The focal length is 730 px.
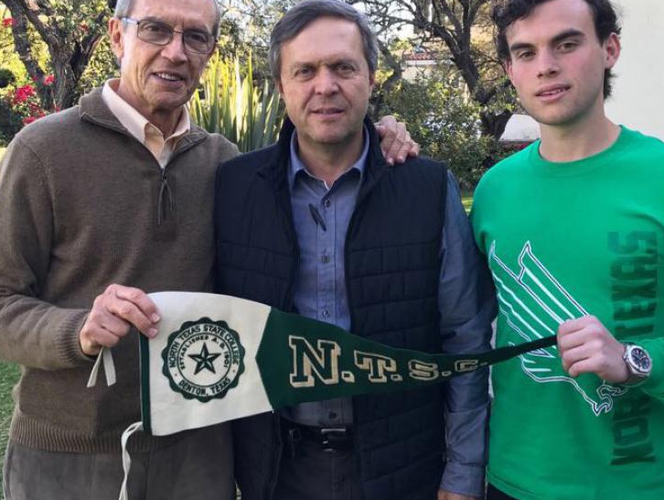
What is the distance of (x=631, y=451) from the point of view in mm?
1928

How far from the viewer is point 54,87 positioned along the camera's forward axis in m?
10.2

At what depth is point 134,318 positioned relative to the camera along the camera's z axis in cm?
191

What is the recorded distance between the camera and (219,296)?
2.09m

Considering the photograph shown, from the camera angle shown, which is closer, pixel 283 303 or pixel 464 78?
pixel 283 303

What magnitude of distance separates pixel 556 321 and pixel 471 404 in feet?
1.58

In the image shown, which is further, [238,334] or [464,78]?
[464,78]

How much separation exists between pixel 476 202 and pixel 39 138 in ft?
4.46

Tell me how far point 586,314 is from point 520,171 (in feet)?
1.62

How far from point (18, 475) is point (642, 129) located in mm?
8132

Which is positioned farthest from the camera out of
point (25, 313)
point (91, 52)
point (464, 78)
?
point (464, 78)

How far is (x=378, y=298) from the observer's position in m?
2.25

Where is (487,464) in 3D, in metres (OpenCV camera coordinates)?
(0.48, 0.67, 2.27)

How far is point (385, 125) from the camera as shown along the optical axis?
8.48 ft

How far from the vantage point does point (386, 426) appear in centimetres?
226

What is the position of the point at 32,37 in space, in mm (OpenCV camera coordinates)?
(-5152, -3664, 12664)

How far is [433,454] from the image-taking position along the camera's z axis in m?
2.39

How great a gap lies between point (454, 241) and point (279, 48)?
84cm

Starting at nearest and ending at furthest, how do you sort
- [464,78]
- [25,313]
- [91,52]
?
[25,313], [91,52], [464,78]

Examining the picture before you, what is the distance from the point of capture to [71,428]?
2.21 meters

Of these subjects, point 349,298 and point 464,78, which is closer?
point 349,298

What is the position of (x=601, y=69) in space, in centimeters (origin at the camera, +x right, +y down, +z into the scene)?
(77, -52, 204)

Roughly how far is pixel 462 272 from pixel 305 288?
1.63ft
